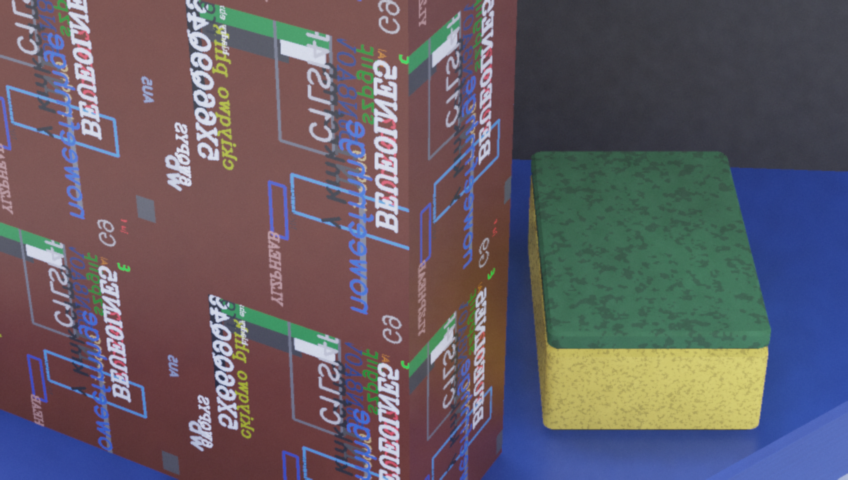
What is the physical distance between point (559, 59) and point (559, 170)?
6.2cm

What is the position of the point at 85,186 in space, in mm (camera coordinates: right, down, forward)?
(-84, -13, 471)

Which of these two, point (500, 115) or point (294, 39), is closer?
point (294, 39)

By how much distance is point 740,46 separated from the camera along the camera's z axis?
0.618 m

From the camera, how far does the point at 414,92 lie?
1.337ft

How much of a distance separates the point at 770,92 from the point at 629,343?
150 mm

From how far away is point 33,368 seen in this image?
52.0 cm

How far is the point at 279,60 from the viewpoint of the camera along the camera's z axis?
0.418 m

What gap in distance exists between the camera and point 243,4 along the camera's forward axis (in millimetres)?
415

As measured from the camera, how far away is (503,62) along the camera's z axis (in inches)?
17.58

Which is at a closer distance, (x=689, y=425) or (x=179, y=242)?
(x=179, y=242)

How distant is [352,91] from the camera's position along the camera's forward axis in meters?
0.412

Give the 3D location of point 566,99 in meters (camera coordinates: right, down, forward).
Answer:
(0.047, -0.047, 0.633)

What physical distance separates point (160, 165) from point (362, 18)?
79 millimetres

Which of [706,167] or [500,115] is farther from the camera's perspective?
[706,167]

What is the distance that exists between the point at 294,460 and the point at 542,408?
0.272 feet

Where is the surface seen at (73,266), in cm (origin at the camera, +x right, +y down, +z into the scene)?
(-9.0, 0.7, 48.9)

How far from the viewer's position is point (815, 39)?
24.19 inches

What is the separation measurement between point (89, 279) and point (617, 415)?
0.150 meters

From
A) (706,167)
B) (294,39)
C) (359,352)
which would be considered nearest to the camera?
(294,39)

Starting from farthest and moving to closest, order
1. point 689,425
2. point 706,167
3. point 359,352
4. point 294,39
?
1. point 706,167
2. point 689,425
3. point 359,352
4. point 294,39

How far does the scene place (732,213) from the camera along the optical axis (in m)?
0.558

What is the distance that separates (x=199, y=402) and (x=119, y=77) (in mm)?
94
